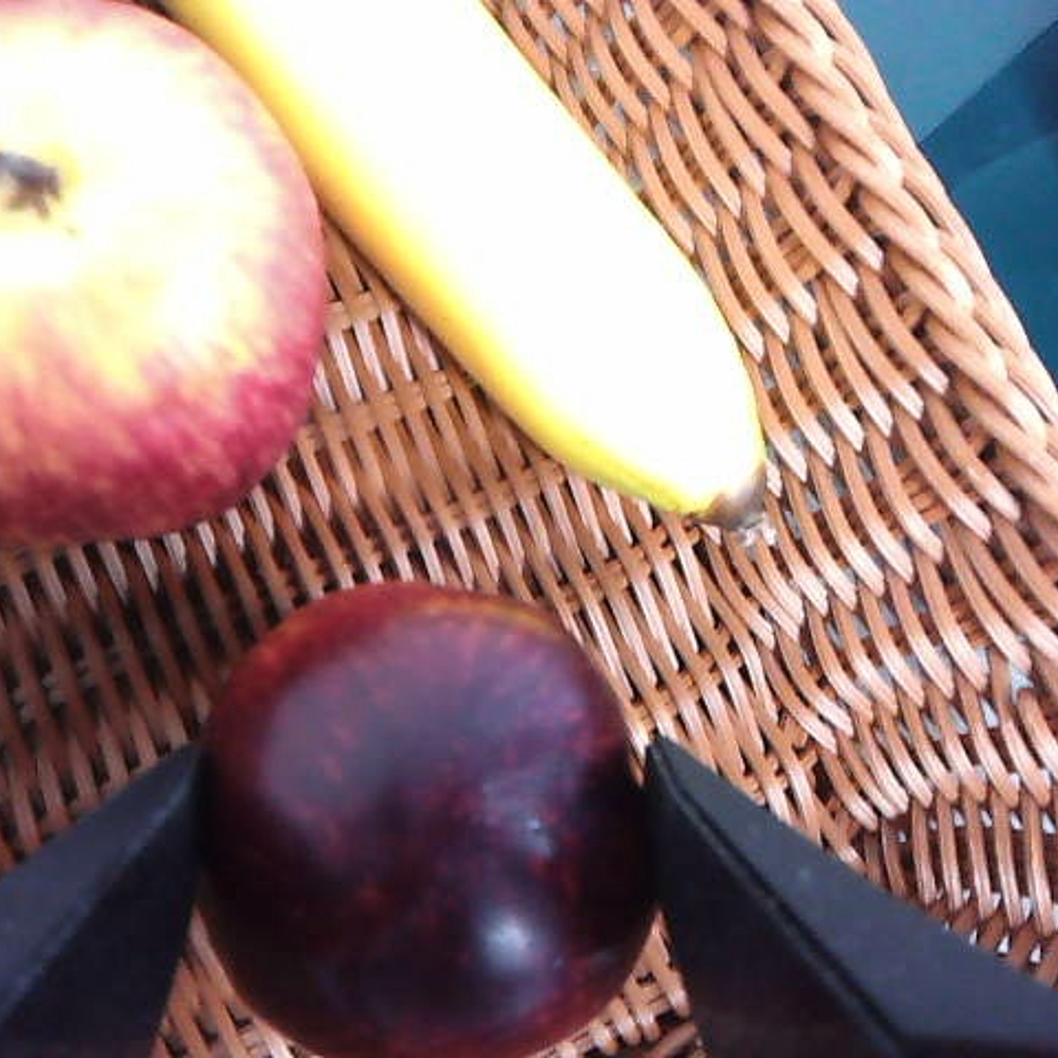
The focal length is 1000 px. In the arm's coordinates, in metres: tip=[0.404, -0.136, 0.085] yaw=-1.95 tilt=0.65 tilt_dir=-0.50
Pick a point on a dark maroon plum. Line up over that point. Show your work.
Dark maroon plum: at (428, 843)
Going straight down, the gripper lands at: (437, 771)
Error right in the picture ~ -0.003 m
Error up in the picture ~ -0.009 m
Picture right, in the arm's axes = (cos(yaw), sin(yaw)) = (cos(-1.95), sin(-1.95)) = (-0.370, -0.929)
Picture up, in the arm's axes = (-sin(yaw), cos(yaw)) = (0.929, -0.370)
Move = error right * picture right + error up * picture up = -0.003 * (-0.370, -0.929) + (-0.009) * (0.929, -0.370) = (-0.007, 0.006) m
Goal = tip + move = (0.404, -0.136) + (-0.007, 0.006) = (0.397, -0.130) m
Length of the move = sqrt((-0.007)**2 + 0.006**2) = 0.009 m
Lined up before moving (within 0.02 m)? 0.009 < 0.02, so yes
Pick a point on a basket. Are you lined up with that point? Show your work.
Basket: at (893, 673)
Going straight down, the gripper lands at: (437, 771)
Error right in the picture ~ 0.076 m
Error up in the picture ~ 0.016 m
Picture right, in the arm's axes = (cos(yaw), sin(yaw)) = (cos(-1.95), sin(-1.95)) = (-0.370, -0.929)
Picture up, in the arm's axes = (-sin(yaw), cos(yaw)) = (0.929, -0.370)
Move = error right * picture right + error up * picture up = 0.076 * (-0.370, -0.929) + 0.016 * (0.929, -0.370) = (-0.013, -0.077) m
Goal = tip + move = (0.404, -0.136) + (-0.013, -0.077) = (0.391, -0.213) m
Length of the move = sqrt((-0.013)**2 + (-0.077)**2) = 0.078 m
Lined up (within 0.02 m)? 0.078 >= 0.02, so no
